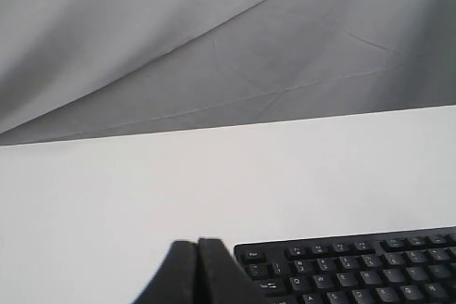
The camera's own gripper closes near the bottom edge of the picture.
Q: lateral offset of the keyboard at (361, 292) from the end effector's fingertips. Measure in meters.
0.126 m to the right.
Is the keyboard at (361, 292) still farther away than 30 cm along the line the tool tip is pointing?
no
